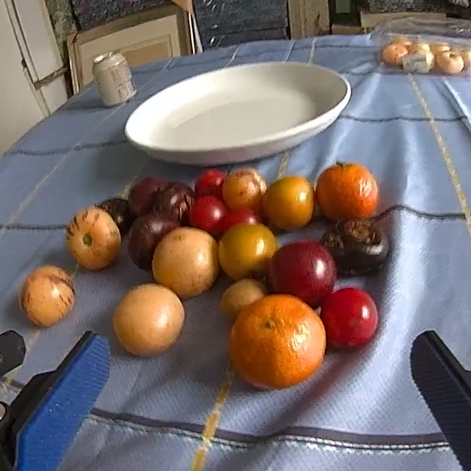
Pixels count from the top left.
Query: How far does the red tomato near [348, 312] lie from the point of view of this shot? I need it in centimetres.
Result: 17.9 cm.
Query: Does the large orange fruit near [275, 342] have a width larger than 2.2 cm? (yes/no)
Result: Yes.
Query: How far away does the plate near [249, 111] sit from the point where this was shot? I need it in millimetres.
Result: 426 mm.
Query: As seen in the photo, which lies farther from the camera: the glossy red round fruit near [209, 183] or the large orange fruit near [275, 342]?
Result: The glossy red round fruit.
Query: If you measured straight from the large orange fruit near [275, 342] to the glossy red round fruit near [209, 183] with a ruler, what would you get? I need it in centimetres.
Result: 16.0 cm.
